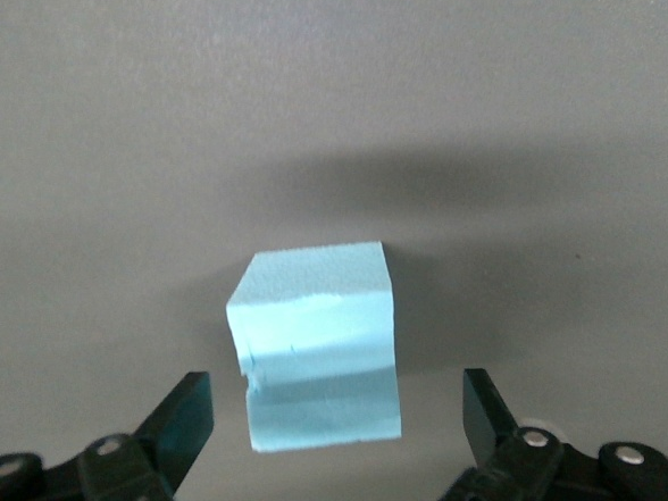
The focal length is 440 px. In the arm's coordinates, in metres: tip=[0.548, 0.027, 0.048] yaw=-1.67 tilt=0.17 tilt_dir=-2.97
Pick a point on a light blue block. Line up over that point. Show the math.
Light blue block: pixel (311, 308)
Going straight down, the gripper lands at: (339, 399)
Error right in the image ≈ -0.008 m
Error up in the image ≈ 0.040 m
Image right, in the arm's axes = (cos(yaw), sin(yaw)) = (cos(-1.67), sin(-1.67)) = (-0.099, -0.995)
Image up, in the arm's axes = (-sin(yaw), cos(yaw)) = (0.995, -0.099)
Move = error right × image right + error up × image up = -0.008 × (-0.099, -0.995) + 0.040 × (0.995, -0.099) = (0.041, 0.004) m
New position = tip + move = (0.548, 0.027) + (0.041, 0.004) = (0.589, 0.031) m
Distance to move = √(0.041² + 0.004²) = 0.041 m
Lined up before the move (within 0.02 m)? 0.041 ≥ 0.02, so no
